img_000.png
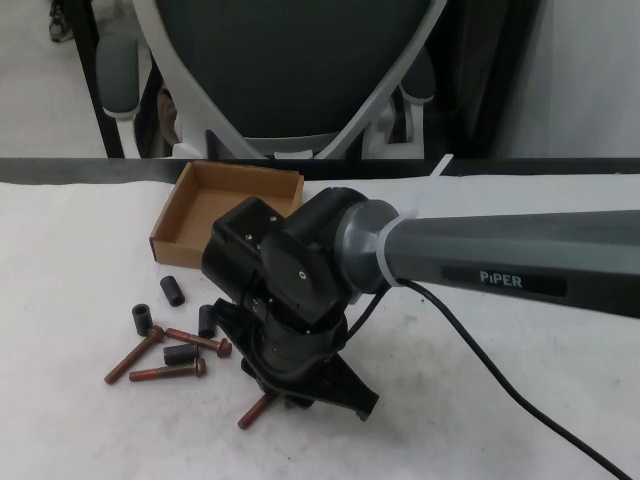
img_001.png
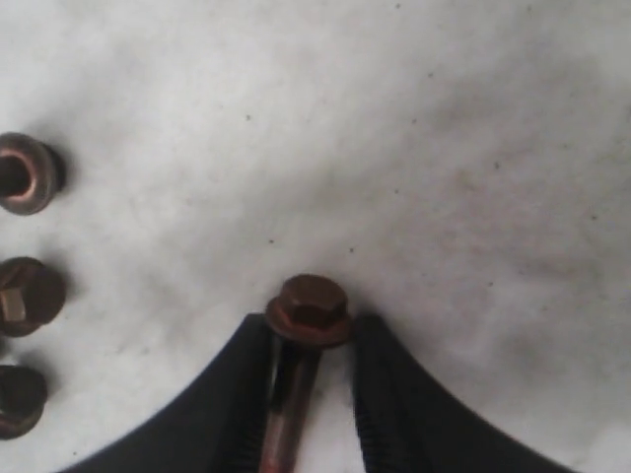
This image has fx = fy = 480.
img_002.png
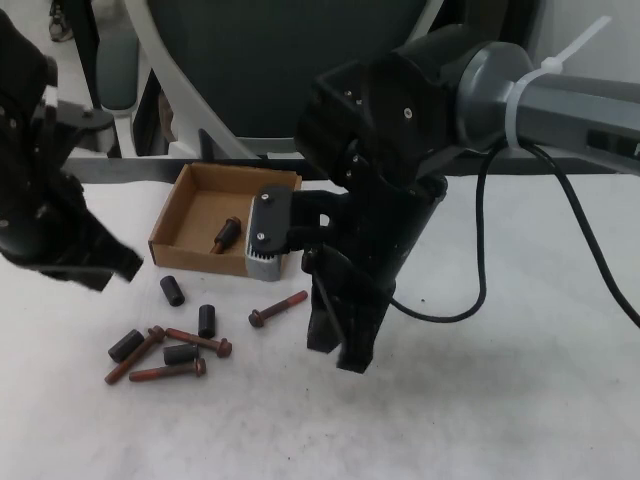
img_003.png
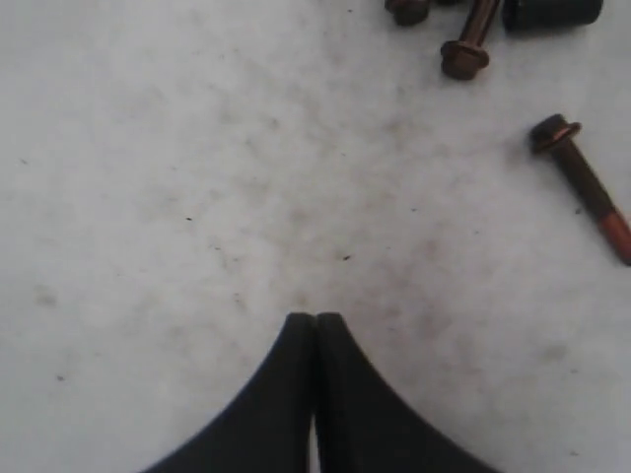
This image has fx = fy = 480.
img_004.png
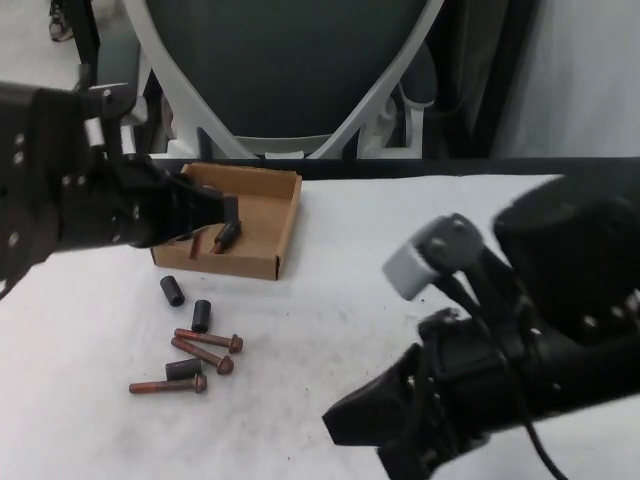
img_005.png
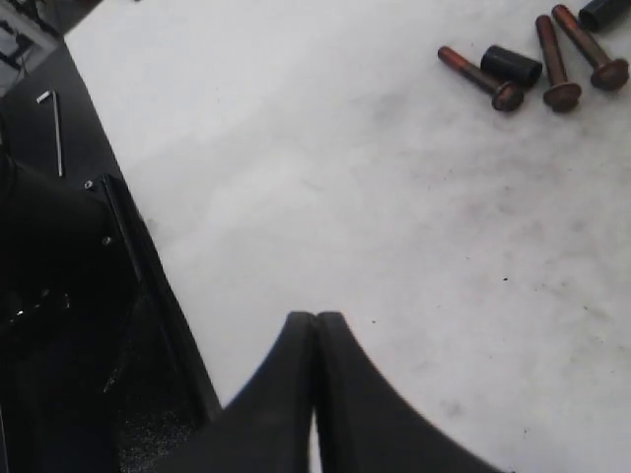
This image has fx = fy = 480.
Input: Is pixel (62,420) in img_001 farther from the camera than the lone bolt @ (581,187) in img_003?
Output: no
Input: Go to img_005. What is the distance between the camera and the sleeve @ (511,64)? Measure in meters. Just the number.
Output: 0.304
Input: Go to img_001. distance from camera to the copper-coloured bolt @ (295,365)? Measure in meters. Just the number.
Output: 0.113
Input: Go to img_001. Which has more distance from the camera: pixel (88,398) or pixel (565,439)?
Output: pixel (88,398)
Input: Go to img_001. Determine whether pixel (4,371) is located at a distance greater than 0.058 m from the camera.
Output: yes
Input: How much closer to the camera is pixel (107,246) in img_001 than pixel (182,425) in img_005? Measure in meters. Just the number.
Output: 0.189
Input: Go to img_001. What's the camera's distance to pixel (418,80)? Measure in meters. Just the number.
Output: 0.105
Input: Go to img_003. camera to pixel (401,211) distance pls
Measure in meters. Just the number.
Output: 0.215
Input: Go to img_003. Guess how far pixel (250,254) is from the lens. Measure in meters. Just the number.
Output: 0.218
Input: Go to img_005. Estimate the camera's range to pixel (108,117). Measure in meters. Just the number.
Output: 0.494
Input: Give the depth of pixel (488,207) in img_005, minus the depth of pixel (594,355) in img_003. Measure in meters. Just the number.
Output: 0.071
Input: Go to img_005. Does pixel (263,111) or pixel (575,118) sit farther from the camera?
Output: pixel (263,111)
